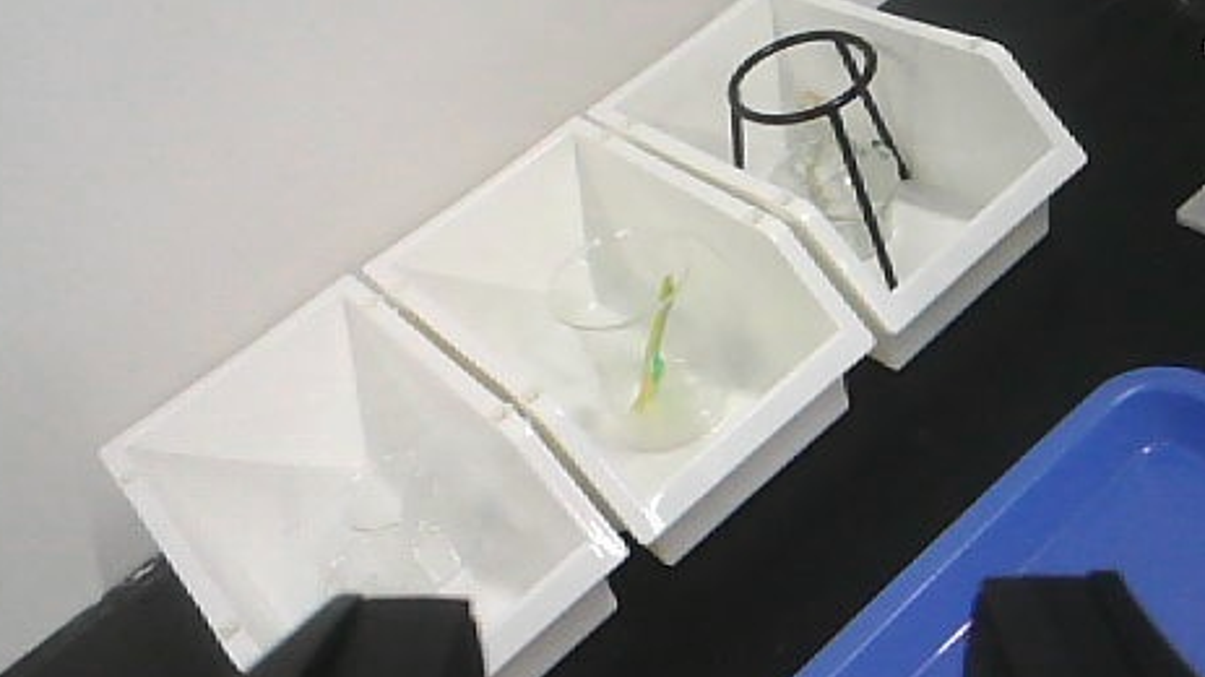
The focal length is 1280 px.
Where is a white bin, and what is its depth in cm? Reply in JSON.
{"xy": [331, 459], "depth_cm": 71.9}
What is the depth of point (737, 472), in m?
0.641
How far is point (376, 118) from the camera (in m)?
0.743
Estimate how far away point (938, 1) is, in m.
0.937
